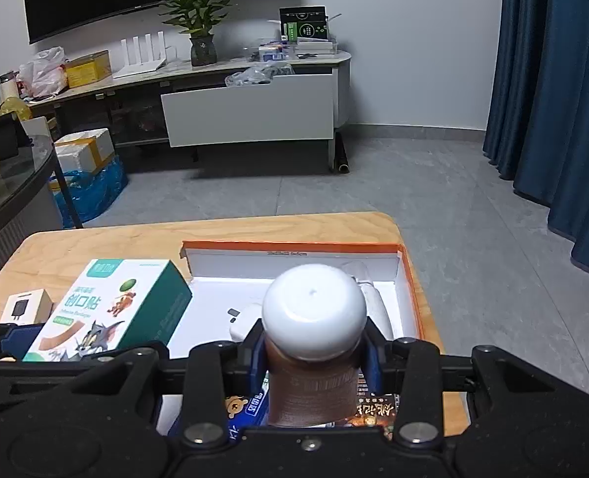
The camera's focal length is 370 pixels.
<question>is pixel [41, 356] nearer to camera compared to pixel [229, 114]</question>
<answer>yes</answer>
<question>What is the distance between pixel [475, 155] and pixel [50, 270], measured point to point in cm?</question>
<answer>roughly 166.2cm</answer>
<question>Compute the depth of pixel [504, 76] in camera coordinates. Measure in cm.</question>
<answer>roughly 123.9cm</answer>
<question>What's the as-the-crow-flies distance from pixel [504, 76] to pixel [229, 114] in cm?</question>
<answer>roughly 111.7cm</answer>
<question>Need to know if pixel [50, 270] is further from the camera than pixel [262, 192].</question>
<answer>no</answer>
